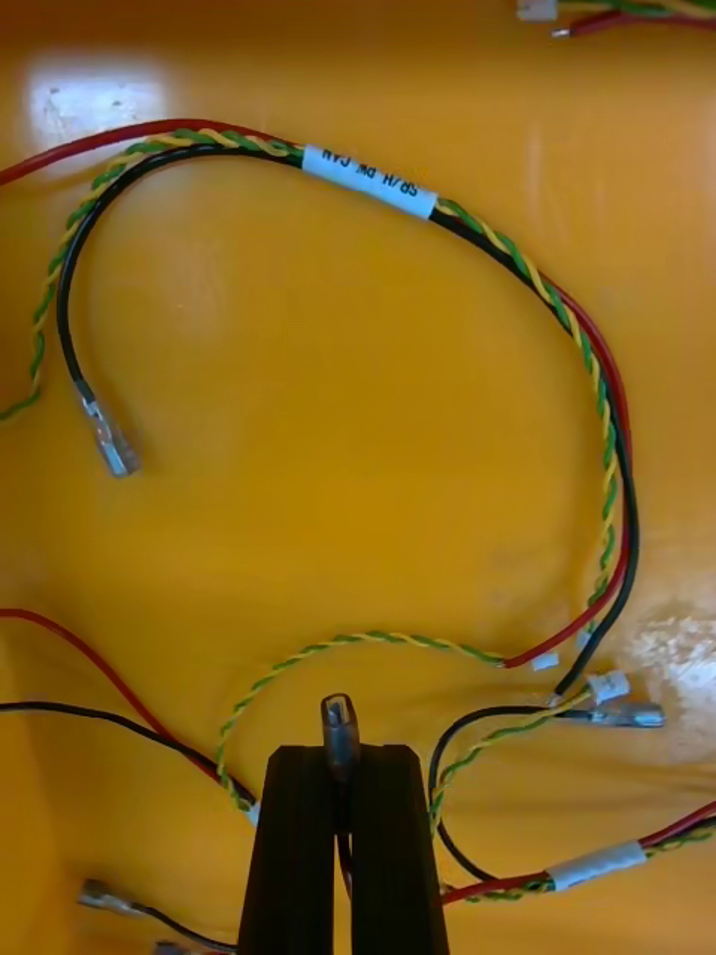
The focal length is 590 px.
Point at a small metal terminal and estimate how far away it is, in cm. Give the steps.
Pixel: (111, 442)
Opposite edges: (85, 399), (129, 473)
Apparent size = sqrt((129 - 85)^2 + (473 - 399)^2) = 86 px
Physical size ≈ 1.7 cm
Depth = focal length * physical size / apparent size = 590 * 1.7 / 86 = 11.7 cm
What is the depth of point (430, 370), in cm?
11.2
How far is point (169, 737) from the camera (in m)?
0.159
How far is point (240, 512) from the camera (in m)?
0.129
